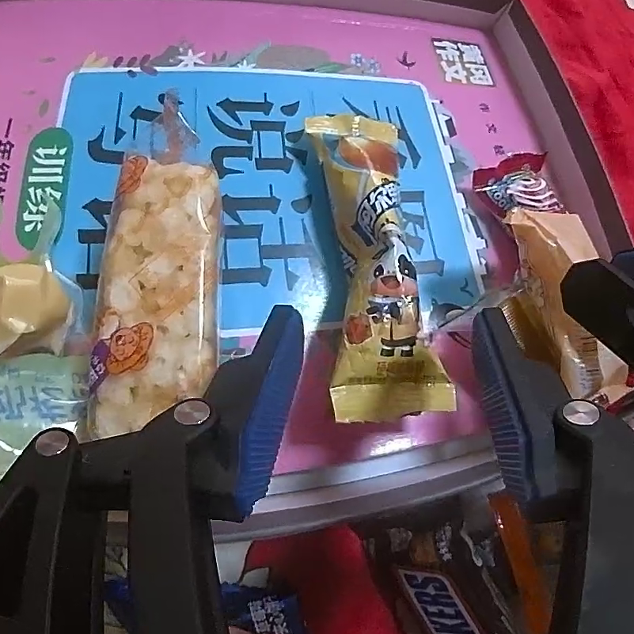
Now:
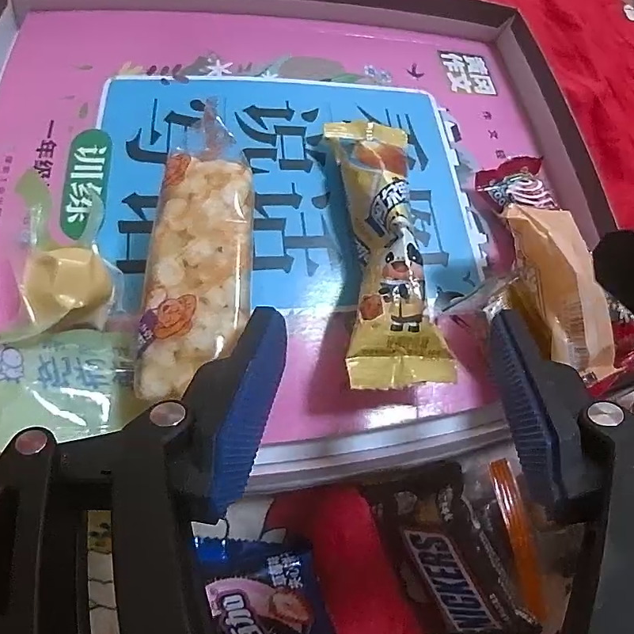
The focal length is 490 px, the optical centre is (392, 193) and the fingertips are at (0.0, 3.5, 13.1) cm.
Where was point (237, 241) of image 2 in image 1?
[200, 258]
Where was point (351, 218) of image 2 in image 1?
[335, 224]
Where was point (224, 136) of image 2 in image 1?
[186, 135]
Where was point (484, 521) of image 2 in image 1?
[485, 556]
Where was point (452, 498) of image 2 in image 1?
[451, 537]
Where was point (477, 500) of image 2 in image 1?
[477, 534]
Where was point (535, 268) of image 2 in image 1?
[541, 279]
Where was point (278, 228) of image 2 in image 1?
[253, 236]
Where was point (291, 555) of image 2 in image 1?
[275, 599]
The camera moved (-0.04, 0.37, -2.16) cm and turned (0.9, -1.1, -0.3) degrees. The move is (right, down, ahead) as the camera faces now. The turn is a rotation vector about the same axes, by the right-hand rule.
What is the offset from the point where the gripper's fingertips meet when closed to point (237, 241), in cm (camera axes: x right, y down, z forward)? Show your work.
Same point in image 1: (200, 258)
Lens distortion: too large to triangulate
Estimated depth ≈ 13.5 cm
Right of the camera ≈ -4.4 cm
Down from the camera ≈ 1.4 cm
Offset = (right, down, depth) − fingertips = (-4.4, 1.4, 13.5) − (0.0, 3.5, 13.1) = (-4.4, -2.1, 0.4) cm
Between the fingers? no
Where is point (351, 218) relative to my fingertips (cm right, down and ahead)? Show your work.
Same point in image 1: (335, 224)
Lens distortion: small
Corrected for the turn = (335, 224) rotated by (-0.9, 1.1, 0.3) degrees = (344, 231)
Parallax in y = 231 − 218 = 13 px
Pixels from centre = 231 − 193 = 38 px
Depth = (focal length × move down − pixels from centre × move ahead) / parallax = (490 × 0.37 − 38 × (-2.16)) / 13 = (181.3 − (-82.08)) / 13 = 263.38 / 13 = 20.3 cm
Right of the camera = (x − centre x) × depth / focal length = (351 − 392) × 20.3 / 490 = -1.7 cm
Down from the camera = (y − centre y) × depth / focal length = (218 − 193) × 20.3 / 490 = 1.0 cm
Offset = (right, down, depth) − fingertips = (-1.7, 1.0, 20.3) − (0.0, 3.5, 13.1) = (-1.7, -2.5, 7.2) cm
Between the fingers? no
